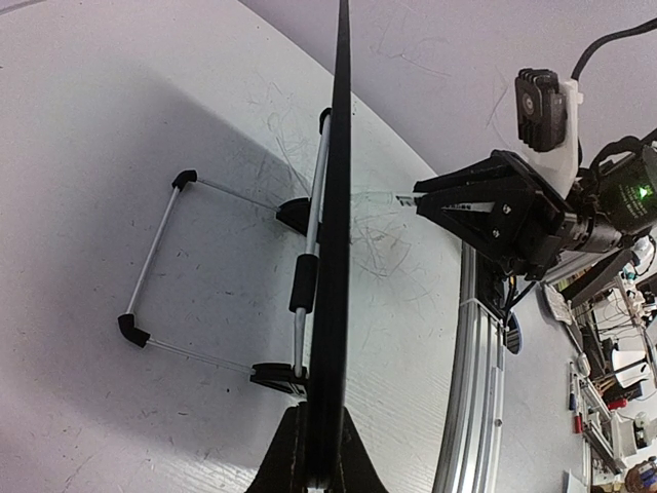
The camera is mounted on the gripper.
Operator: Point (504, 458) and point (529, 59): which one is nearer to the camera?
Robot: point (504, 458)
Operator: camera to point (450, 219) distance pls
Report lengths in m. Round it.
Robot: 0.24
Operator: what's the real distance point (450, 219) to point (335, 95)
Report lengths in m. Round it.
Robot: 0.16
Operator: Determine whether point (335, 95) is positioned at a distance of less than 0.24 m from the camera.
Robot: yes
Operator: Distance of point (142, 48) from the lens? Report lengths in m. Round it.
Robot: 0.34
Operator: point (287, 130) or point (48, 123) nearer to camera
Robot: point (48, 123)
